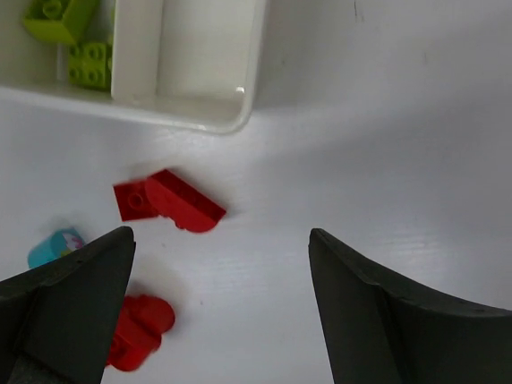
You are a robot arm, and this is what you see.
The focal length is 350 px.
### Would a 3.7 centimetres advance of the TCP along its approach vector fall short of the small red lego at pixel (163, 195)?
Yes

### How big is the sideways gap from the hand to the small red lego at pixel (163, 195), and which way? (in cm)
Left by 4.7 centimetres

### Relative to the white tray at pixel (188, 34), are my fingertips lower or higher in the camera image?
Lower

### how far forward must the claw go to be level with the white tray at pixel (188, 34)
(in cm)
17.3 centimetres

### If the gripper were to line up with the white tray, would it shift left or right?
Left

